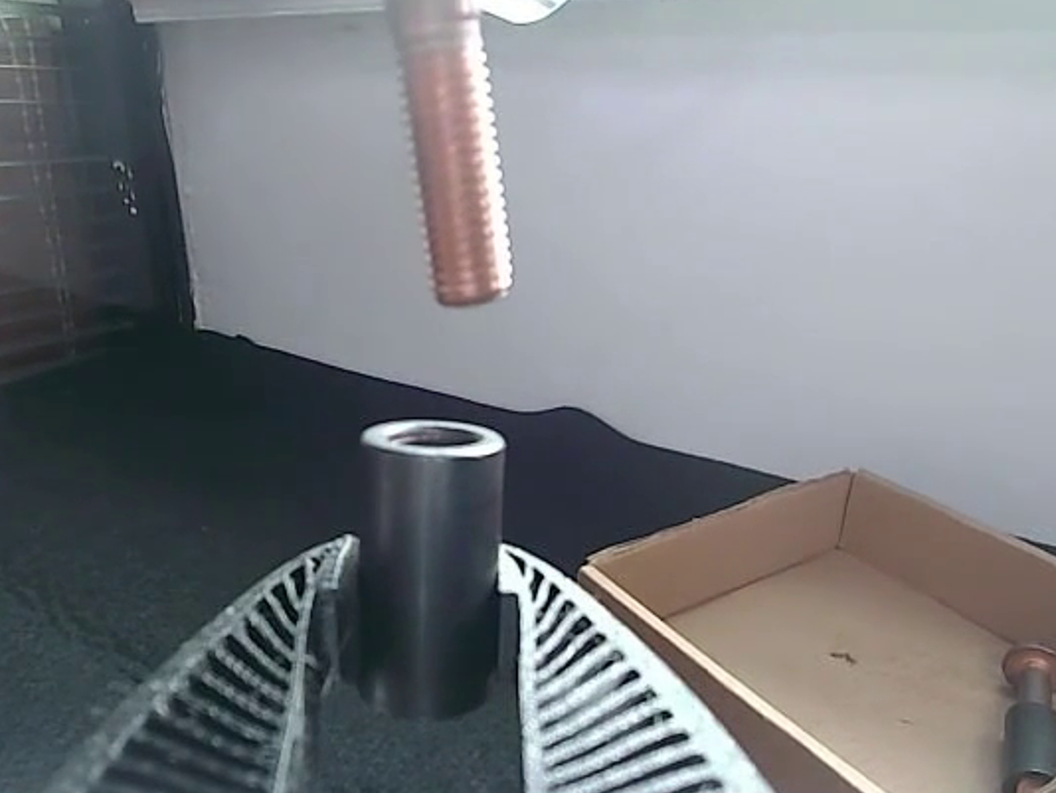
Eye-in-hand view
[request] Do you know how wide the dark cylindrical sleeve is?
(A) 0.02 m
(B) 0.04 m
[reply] (A)
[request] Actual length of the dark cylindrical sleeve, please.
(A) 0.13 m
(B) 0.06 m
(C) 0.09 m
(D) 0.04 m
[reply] (D)
